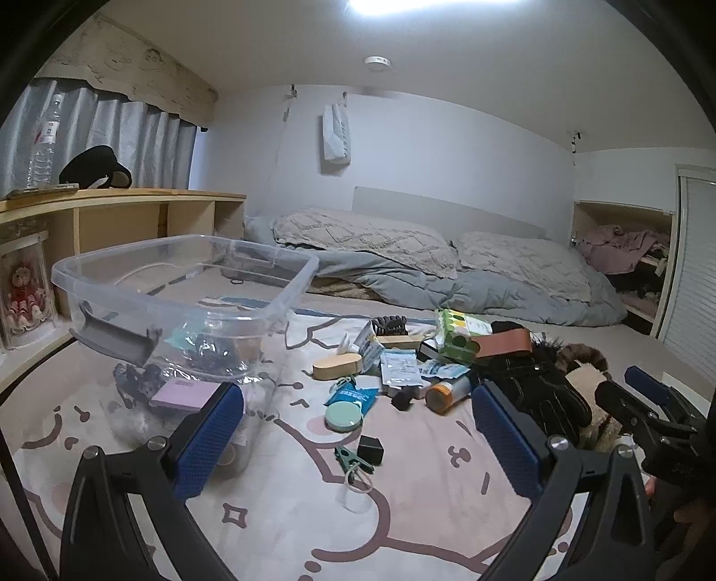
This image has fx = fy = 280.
Query: Is the black cube at (372, 449) or is the pink cartoon blanket at (425, 505) the farther one from the camera?
Result: The black cube
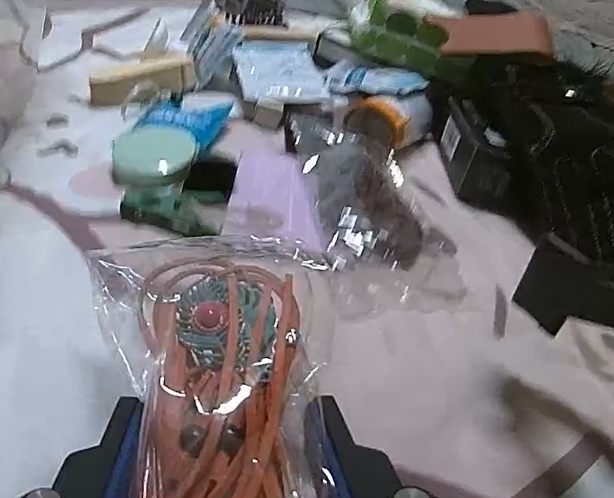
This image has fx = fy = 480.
Query: Is the turquoise pendant at (218, 316) or is pixel (338, 134) the farther one from the camera?
Result: Pixel (338, 134)
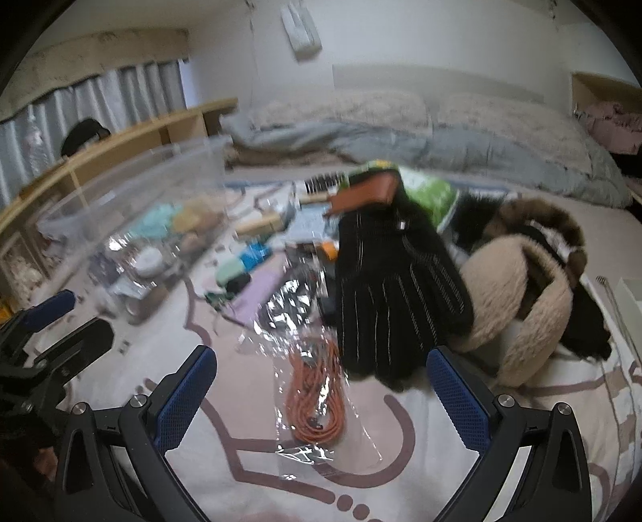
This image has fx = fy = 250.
Query: Is pixel (376, 304) or is pixel (350, 447) the farther one from the camera?
Result: Pixel (376, 304)
